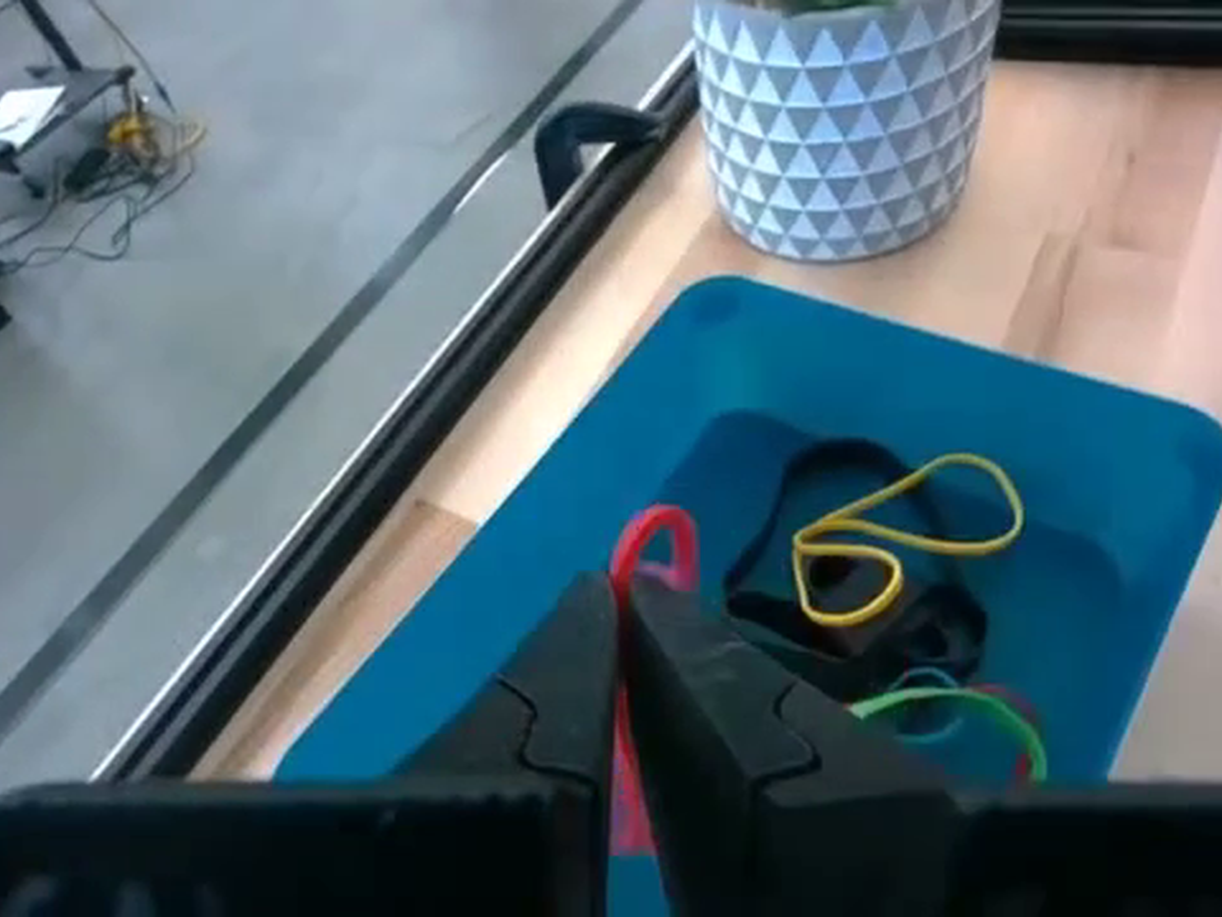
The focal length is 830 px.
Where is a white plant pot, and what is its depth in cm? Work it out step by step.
Pixel: (846, 87)
Opposite edges: (703, 131), (976, 131)
Apparent span = 976 - 703 = 273 px
Actual span ≈ 12.1 cm
Distance from the camera = focal length * actual span / apparent span = 830 * 12.1 / 273 = 36.8 cm
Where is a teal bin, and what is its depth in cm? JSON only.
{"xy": [767, 370], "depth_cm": 34.4}
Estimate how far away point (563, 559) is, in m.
0.319
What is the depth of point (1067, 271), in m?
0.370
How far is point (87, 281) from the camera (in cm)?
234.5
